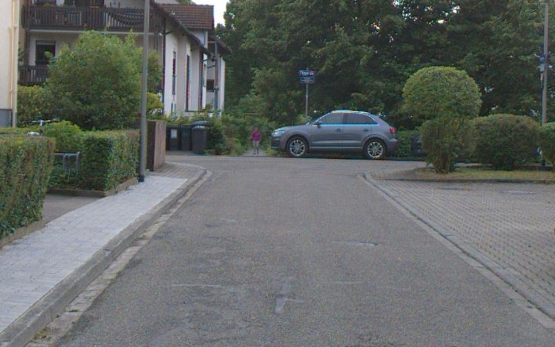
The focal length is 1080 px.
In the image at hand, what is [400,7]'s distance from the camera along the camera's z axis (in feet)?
134

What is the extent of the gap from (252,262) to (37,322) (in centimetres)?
339

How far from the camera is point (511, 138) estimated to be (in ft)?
93.4

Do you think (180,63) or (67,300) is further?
(180,63)

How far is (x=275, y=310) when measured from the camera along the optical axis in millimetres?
8278

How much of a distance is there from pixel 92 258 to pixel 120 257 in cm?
87

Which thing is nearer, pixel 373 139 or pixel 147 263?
pixel 147 263

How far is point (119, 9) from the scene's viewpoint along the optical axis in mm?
53372

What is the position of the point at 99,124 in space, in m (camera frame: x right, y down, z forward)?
(-3.46, -0.91, 21.06)

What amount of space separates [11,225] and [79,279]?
70.7 inches

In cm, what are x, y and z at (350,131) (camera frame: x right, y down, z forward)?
(244, -136, 3600)

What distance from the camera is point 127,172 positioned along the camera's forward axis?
19269 mm

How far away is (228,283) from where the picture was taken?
941cm

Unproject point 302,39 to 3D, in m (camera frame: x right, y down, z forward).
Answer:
(0.95, -4.77, 40.02)

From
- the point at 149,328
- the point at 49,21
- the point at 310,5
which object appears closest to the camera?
the point at 149,328

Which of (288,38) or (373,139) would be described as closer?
(373,139)

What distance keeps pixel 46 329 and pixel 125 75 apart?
548 inches

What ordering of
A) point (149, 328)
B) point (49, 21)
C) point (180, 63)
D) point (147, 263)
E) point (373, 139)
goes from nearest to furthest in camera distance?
point (149, 328), point (147, 263), point (373, 139), point (49, 21), point (180, 63)

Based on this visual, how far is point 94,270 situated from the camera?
32.3 feet

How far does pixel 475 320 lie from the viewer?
821cm

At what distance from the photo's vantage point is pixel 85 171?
677 inches

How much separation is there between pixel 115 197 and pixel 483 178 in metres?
11.0

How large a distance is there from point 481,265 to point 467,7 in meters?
30.7
